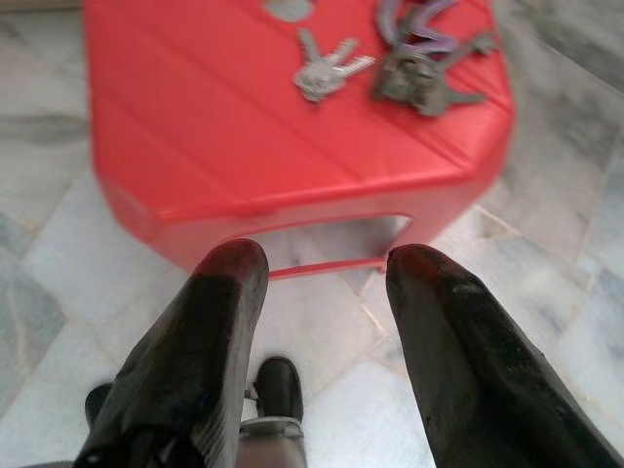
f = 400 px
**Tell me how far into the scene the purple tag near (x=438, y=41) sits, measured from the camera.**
24 cm.

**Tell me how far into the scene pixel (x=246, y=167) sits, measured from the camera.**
24 cm.

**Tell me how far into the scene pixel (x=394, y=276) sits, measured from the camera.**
10 cm.

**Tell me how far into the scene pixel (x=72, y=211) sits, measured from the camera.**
67 cm.

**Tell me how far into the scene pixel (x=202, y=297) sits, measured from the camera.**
7 cm.

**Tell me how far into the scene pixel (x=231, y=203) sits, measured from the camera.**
24 cm.

